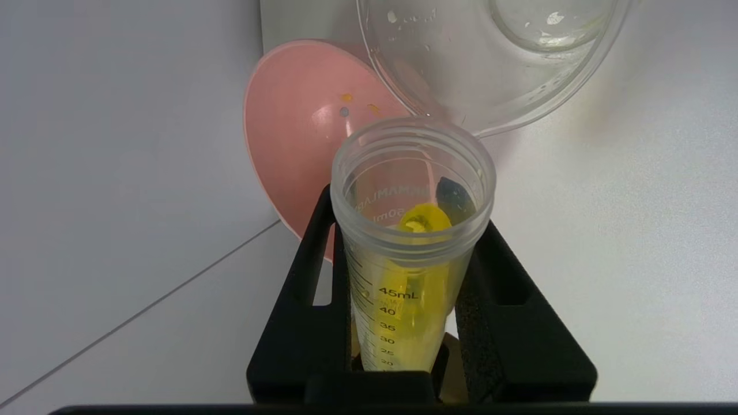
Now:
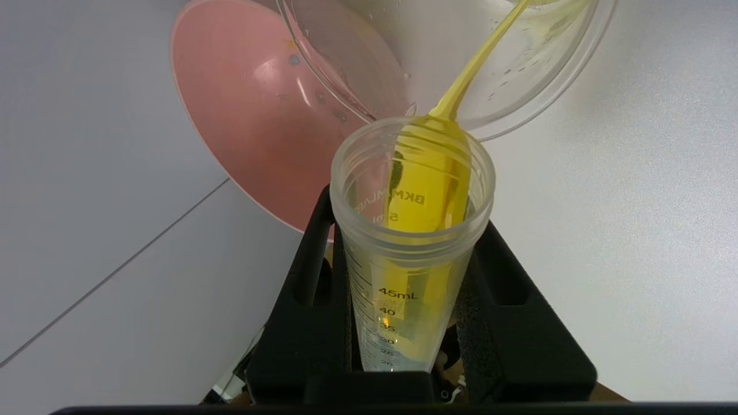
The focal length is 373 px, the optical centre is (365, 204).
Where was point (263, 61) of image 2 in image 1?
[321, 106]
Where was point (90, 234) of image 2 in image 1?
[139, 260]
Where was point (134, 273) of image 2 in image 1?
[168, 309]
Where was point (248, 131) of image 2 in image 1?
[299, 169]
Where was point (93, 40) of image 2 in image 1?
[180, 86]
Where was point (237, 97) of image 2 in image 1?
[293, 138]
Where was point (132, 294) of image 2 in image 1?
[162, 332]
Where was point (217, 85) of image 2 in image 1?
[278, 125]
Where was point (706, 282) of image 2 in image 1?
out of view
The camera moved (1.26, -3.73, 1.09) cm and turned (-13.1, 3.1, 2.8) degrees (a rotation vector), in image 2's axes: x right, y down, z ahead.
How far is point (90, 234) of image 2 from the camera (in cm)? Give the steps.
Match in image 1: (139, 260)
Lens distortion: small
Corrected for the turn = (139, 260) rotated by (13.1, -3.1, -2.8) degrees = (114, 186)
Shift in y = 186 - 234 = -48 px
Pixels from centre = 186 - 204 = -18 px
Depth = (focal length · move down - pixels from centre · move ahead) / shift = (373 · (-3.73) - (-18) · 1.09) / (-48) = (-1391.29 - (-19.62)) / (-48) = -1371.67 / (-48) = 28.6 cm
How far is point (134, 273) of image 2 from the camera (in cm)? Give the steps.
Match in image 1: (168, 309)
Lens distortion: small
Corrected for the turn = (168, 309) rotated by (13.1, -3.1, -2.8) degrees = (153, 233)
Shift in y = 233 - 273 = -40 px
Pixels from centre = 233 - 204 = 29 px
Depth = (focal length · move down - pixels from centre · move ahead) / shift = (373 · (-3.73) - 29 · 1.09) / (-40) = (-1391.29 - 31.61) / (-40) = -1422.9 / (-40) = 35.6 cm
